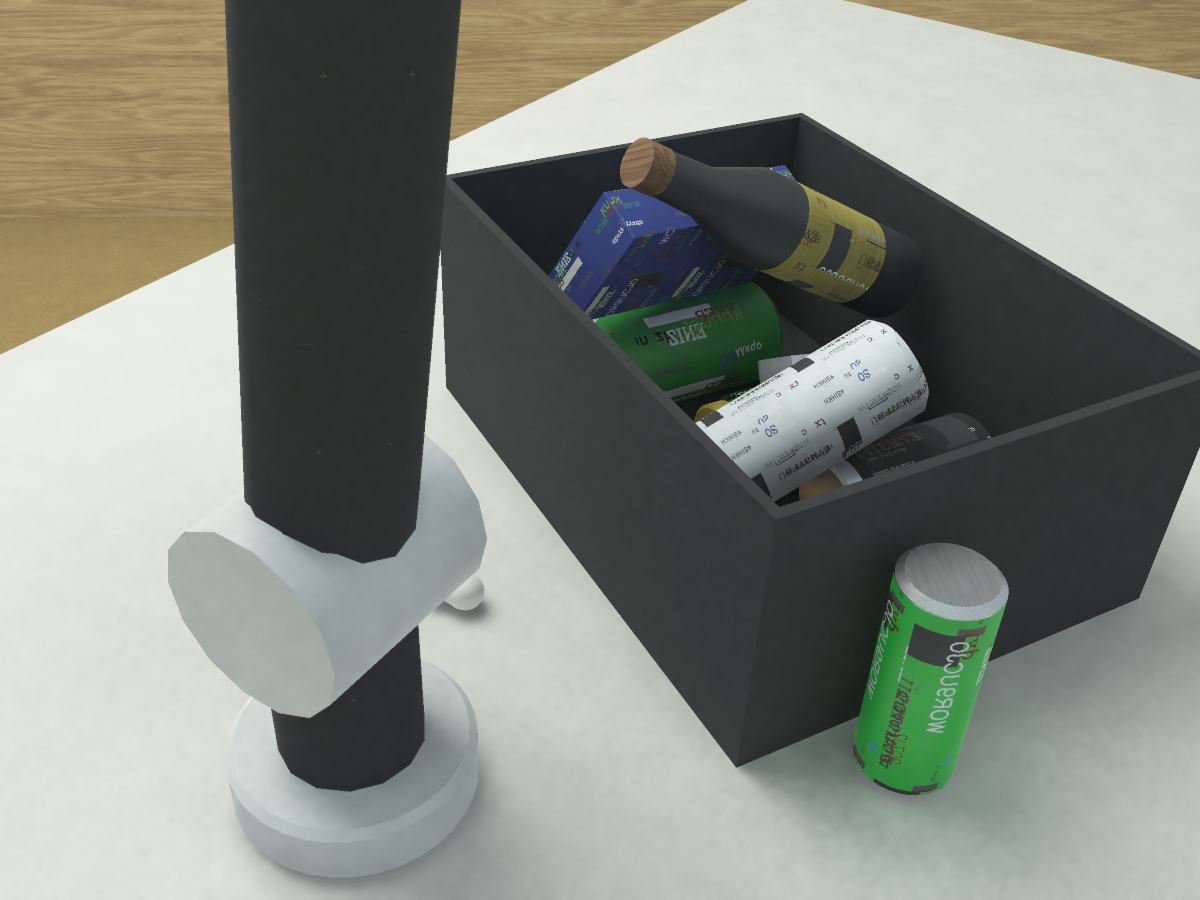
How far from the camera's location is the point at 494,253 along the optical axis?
2.560 feet

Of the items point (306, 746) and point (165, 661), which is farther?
point (165, 661)

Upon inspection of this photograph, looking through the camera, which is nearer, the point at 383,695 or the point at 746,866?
the point at 383,695

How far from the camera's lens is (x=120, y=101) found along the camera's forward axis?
9.832ft

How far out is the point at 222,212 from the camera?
3.191 m

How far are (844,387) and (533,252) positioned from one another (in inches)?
11.05

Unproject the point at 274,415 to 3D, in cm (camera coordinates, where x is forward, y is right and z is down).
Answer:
(46.1, -12.0, -1.3)

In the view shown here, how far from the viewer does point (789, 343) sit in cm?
100.3

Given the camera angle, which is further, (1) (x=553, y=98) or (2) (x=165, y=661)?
(1) (x=553, y=98)

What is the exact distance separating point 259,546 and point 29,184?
2.988 m

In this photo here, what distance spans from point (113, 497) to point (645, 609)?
1.203ft

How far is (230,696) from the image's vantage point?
684mm

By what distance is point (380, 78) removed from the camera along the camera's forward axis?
0.374 metres

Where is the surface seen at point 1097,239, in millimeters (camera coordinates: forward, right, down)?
(1185, 473, -200)

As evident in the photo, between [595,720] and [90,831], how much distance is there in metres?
0.260

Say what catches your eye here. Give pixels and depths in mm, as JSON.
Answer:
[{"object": "jar", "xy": [821, 408], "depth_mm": 723}, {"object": "can", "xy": [928, 666], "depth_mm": 589}]

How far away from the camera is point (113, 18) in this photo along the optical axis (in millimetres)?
2882

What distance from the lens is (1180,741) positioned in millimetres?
685
